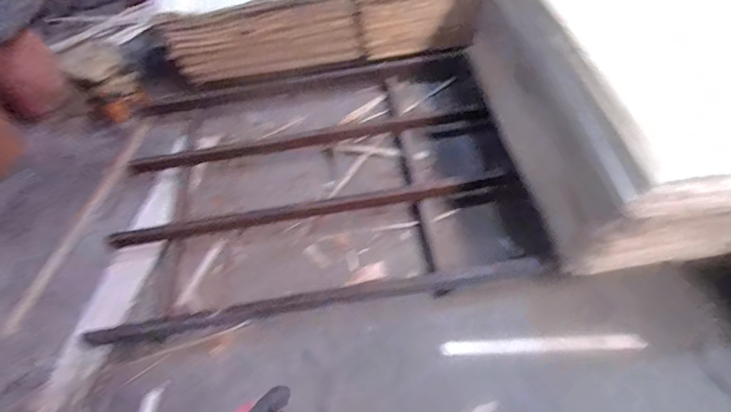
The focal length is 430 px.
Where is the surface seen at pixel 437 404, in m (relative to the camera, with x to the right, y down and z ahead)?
(0.211, 0.578, 1.266)

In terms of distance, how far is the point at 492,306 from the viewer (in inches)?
55.25

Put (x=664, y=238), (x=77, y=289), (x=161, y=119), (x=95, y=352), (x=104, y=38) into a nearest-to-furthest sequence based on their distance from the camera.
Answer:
(x=664, y=238)
(x=95, y=352)
(x=77, y=289)
(x=161, y=119)
(x=104, y=38)

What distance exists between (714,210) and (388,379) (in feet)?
3.238

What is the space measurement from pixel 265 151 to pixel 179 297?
2.249ft

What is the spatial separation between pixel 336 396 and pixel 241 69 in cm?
154.8

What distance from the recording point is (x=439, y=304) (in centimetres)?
143.5

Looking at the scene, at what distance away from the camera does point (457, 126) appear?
1.950 meters

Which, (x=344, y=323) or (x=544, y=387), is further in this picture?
(x=344, y=323)

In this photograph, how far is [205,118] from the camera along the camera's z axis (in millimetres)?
1982

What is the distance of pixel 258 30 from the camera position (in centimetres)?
192.8

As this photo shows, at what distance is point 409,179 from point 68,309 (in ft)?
4.244

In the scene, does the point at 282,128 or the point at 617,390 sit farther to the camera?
the point at 282,128

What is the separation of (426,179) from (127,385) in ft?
4.060

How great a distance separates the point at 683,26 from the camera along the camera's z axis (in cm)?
169.3

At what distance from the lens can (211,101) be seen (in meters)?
2.033

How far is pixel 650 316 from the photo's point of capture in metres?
1.481

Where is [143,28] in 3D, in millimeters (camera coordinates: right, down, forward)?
(-1221, -978, 2393)

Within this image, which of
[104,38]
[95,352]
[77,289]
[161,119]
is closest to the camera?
[95,352]

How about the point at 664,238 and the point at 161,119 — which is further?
the point at 161,119

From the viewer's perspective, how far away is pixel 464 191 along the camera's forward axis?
5.568 ft

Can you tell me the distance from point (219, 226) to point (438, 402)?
0.977 metres

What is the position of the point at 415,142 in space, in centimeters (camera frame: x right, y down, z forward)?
(21.9, -27.9, 191.1)
